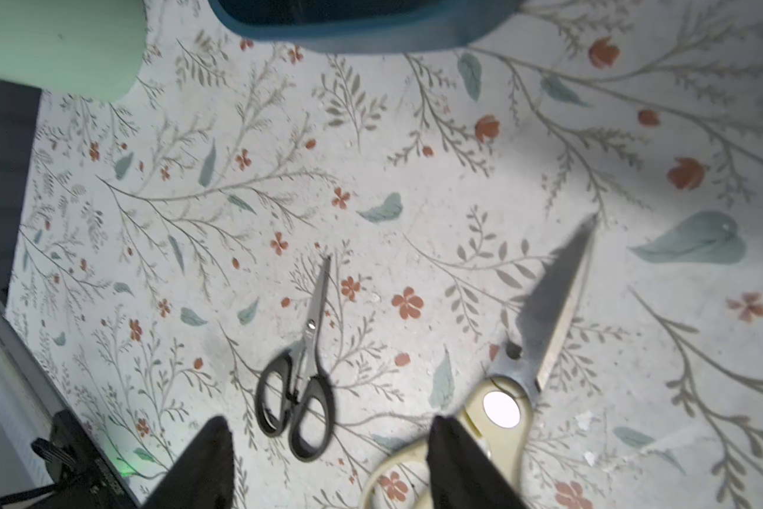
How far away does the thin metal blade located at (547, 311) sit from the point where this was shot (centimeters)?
It's roughly 17.4 cm from the lens.

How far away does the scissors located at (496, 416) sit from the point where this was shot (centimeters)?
It's roughly 18.0 cm from the lens.

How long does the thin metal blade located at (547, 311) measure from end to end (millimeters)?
Somewhere around 77 mm.

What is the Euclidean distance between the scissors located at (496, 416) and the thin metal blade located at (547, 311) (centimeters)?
Around 5.1 cm, point to point.

